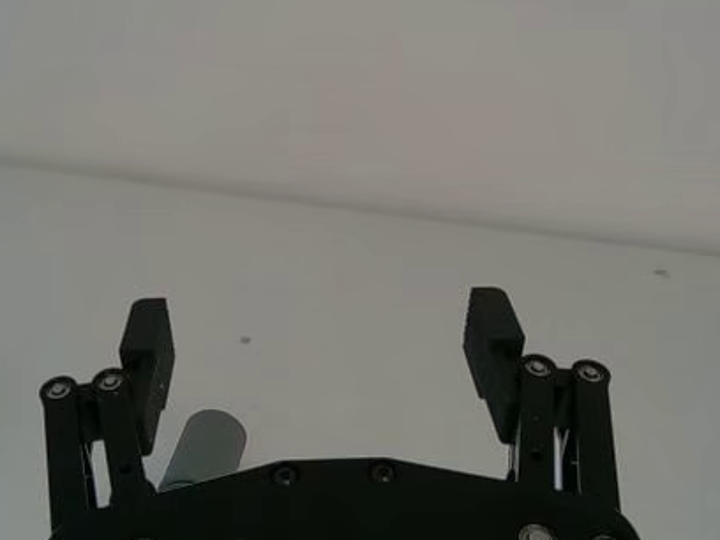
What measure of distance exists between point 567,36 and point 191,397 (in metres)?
0.293

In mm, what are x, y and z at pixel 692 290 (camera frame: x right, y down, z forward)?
(200, 11, 440)

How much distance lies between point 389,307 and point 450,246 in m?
0.082

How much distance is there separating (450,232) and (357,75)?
121 millimetres

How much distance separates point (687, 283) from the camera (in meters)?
0.447

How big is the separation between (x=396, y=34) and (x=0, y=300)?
28.2 centimetres

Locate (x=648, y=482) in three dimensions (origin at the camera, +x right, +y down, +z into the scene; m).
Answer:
(0.123, 0.091, 0.316)

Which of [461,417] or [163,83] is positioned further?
[163,83]

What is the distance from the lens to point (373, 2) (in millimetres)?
415

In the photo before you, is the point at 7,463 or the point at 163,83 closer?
the point at 7,463

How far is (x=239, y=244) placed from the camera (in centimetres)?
44.0

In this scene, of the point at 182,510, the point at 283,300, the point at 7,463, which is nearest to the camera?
the point at 182,510

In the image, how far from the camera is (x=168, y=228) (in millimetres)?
454

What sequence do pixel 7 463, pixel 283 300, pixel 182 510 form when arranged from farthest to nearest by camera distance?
pixel 283 300 → pixel 7 463 → pixel 182 510

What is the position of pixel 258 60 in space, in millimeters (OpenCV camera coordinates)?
(-68, -139, 450)

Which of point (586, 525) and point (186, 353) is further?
point (186, 353)

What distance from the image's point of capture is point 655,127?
0.432 meters

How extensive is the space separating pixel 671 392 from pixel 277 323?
7.95 inches

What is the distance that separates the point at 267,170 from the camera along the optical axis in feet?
1.635

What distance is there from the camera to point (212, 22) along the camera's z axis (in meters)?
0.440

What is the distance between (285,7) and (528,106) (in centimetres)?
16.4

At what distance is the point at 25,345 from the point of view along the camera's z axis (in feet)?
1.134

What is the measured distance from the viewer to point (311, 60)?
1.453 ft
